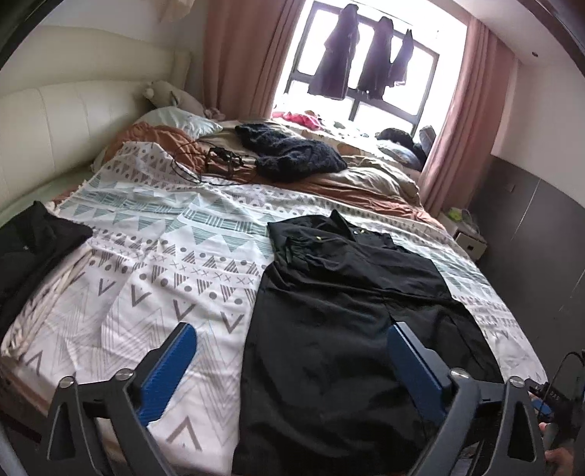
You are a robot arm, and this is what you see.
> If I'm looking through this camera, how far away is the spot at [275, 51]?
About 1.23 m.
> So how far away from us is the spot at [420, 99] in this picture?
About 2.18 m.
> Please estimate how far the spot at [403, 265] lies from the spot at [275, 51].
About 1.53 m.
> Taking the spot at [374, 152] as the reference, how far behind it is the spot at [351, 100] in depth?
About 0.50 m.
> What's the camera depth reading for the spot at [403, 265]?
About 0.62 m.
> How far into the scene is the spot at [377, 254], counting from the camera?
About 0.64 m.
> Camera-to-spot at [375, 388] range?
About 0.27 m.
